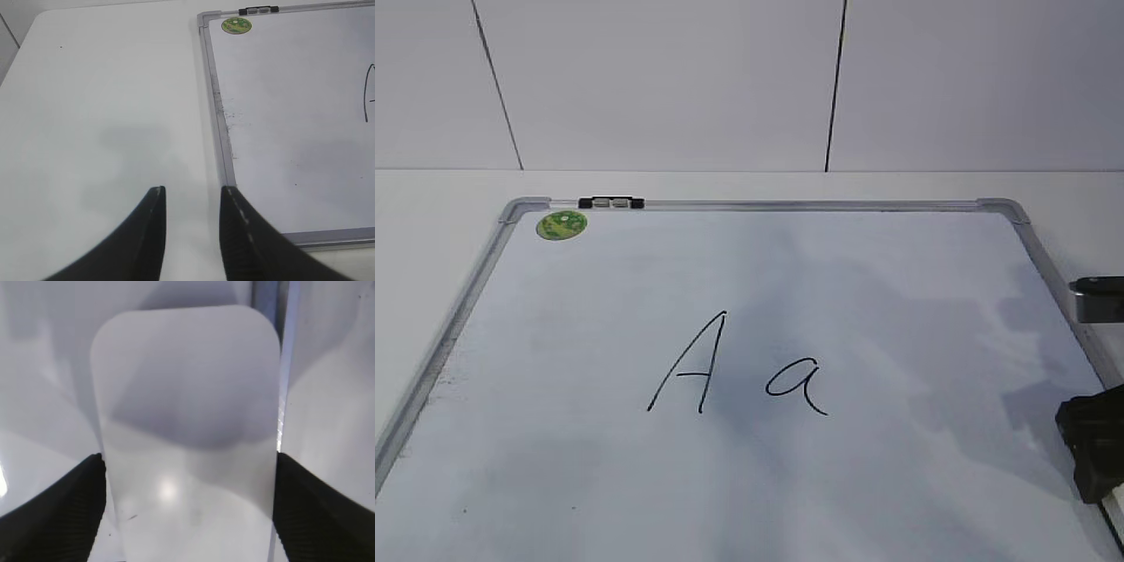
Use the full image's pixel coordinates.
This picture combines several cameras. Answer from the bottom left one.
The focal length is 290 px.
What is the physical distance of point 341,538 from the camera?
2.66 inches

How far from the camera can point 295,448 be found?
0.506 ft

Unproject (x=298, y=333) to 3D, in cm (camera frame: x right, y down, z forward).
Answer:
(4.9, -3.5, 13.0)

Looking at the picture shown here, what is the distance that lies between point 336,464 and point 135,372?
128 millimetres

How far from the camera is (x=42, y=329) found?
11.3 cm

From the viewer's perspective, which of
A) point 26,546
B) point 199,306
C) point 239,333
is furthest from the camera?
point 199,306

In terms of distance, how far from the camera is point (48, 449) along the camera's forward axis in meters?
0.133

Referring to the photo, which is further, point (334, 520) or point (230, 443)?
point (230, 443)

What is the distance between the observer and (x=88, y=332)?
0.115 metres

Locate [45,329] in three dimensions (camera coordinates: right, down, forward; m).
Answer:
(-0.056, -0.032, 0.113)

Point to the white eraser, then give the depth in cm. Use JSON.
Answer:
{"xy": [188, 428], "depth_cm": 9.8}

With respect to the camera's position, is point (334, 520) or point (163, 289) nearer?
point (334, 520)

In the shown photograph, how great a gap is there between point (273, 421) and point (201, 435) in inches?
1.02

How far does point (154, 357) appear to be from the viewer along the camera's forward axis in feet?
0.299

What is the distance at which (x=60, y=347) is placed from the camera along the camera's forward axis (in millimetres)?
116

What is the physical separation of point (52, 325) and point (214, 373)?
0.067 m

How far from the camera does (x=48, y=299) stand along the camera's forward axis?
0.109 m

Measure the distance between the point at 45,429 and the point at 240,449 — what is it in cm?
8.7
